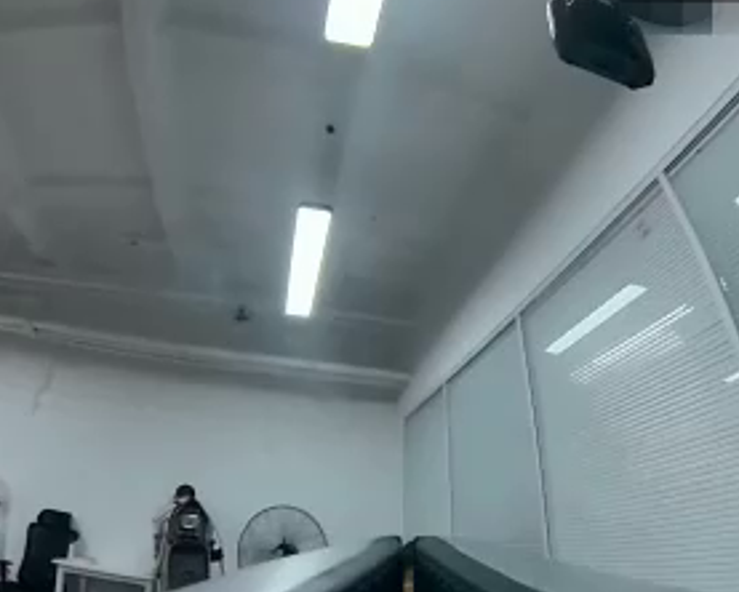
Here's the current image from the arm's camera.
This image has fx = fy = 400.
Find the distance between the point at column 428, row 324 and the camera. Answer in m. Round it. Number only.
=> 3.47
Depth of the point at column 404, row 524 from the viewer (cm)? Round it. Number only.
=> 327
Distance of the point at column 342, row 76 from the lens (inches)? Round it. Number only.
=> 92
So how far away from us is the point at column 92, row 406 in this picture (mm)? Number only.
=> 3242
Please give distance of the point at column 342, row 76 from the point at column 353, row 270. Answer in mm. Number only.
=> 1773
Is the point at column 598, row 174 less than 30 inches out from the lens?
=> no
